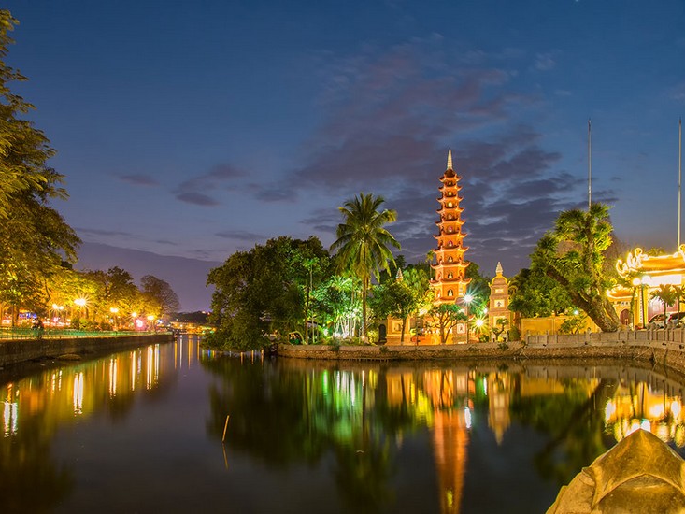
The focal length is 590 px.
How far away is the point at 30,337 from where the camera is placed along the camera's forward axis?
42390mm

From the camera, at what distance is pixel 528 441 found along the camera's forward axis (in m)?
16.2

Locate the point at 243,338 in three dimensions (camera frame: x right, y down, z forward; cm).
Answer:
(-870, 719, 5152)

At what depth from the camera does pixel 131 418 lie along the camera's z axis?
2029cm

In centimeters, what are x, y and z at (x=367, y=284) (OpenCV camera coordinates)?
(208, 227, 4831)

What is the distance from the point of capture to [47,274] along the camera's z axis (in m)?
35.4

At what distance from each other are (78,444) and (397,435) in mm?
8682

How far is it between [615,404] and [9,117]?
29990 millimetres

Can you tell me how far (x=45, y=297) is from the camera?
48.3m

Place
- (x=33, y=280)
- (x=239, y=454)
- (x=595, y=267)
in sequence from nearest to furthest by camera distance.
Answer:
(x=239, y=454), (x=33, y=280), (x=595, y=267)

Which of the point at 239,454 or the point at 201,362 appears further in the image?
the point at 201,362

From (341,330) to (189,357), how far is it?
15556 millimetres

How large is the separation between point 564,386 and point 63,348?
3871cm

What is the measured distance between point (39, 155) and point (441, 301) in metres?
43.5

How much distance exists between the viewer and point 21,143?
1222 inches

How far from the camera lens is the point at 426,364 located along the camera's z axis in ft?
137

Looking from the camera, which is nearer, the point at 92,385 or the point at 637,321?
the point at 92,385

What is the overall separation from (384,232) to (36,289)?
25363mm

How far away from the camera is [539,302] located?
2039 inches

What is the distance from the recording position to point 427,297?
56506 millimetres

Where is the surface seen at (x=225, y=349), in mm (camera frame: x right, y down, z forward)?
(-12033, 9490, 60429)

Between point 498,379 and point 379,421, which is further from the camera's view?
point 498,379

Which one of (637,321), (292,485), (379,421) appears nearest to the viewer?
(292,485)
